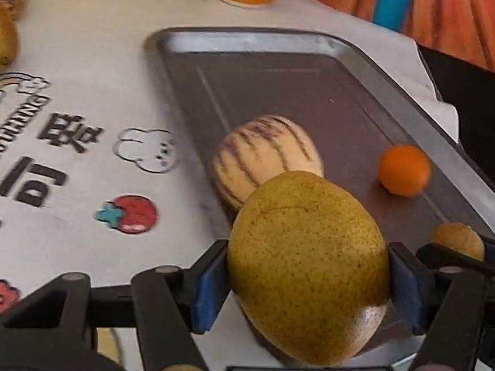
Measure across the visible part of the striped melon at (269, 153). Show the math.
Real size ≈ 4.9 cm
Edge pixels: (216, 175), (310, 138)
Size in pixels = √((310 − 216)² + (175 − 138)²) = 101 px
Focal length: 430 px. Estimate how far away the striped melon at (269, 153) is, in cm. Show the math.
Depth = focal length × real size ÷ size in pixels = 430 × 4.9 ÷ 101 = 20.9 cm
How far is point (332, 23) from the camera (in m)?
0.510
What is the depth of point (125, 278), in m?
0.165
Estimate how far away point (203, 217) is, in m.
0.208
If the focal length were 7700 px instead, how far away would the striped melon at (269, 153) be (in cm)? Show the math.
Depth = focal length × real size ÷ size in pixels = 7700 × 4.9 ÷ 101 = 373.6 cm
